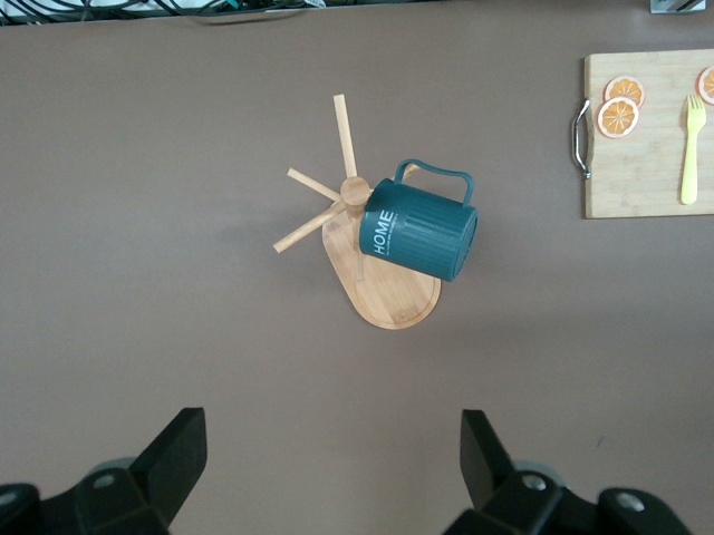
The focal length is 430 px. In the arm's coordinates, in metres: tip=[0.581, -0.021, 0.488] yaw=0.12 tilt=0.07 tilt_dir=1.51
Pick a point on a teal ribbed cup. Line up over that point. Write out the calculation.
Teal ribbed cup: pixel (415, 229)
Going straight down, the gripper lands at: (350, 307)
Offset right in the image: about 0.065 m
Offset up in the image: about 0.096 m
Image right, in the arm's axes = (cos(yaw), sin(yaw)) = (cos(0.12), sin(0.12)) = (0.993, 0.120)
Image up, in the arm's axes = (-sin(yaw), cos(yaw)) = (-0.120, 0.993)
Move = offset right * image right + offset up * image up = 0.065 * (0.993, 0.120) + 0.096 * (-0.120, 0.993) = (0.053, 0.103) m
Goal = tip + move = (0.581, -0.021) + (0.053, 0.103) = (0.634, 0.082) m
Length of the move = sqrt(0.053^2 + 0.103^2) = 0.116 m
Lined up before moving (within 0.02 m)? 0.116 >= 0.02, so no
